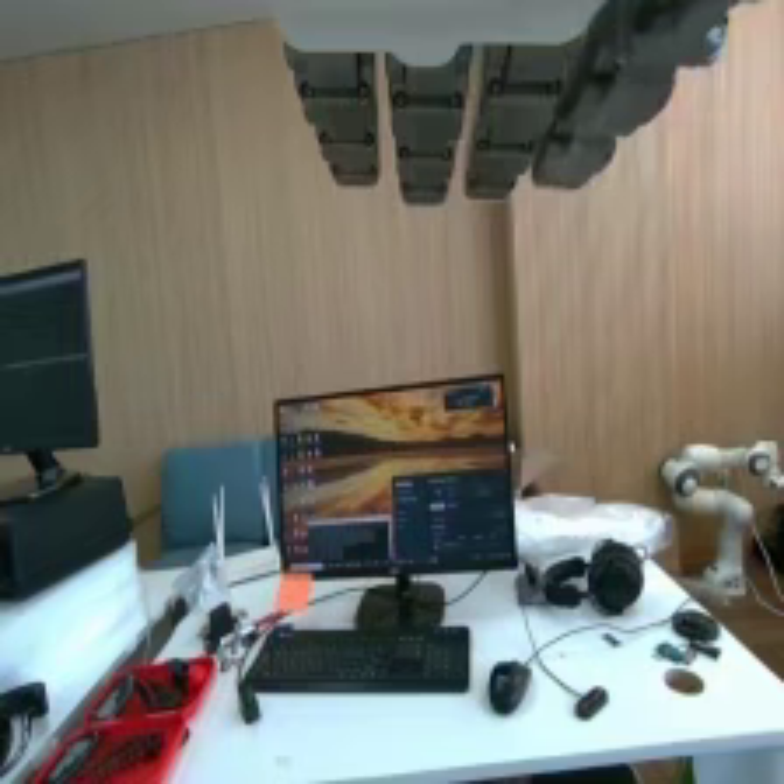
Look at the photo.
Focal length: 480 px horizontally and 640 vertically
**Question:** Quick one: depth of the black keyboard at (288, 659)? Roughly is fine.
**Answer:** The black keyboard at (288, 659) sits about 96cm away.

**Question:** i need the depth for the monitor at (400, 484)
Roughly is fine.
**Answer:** It's roughly 108cm from the lens.

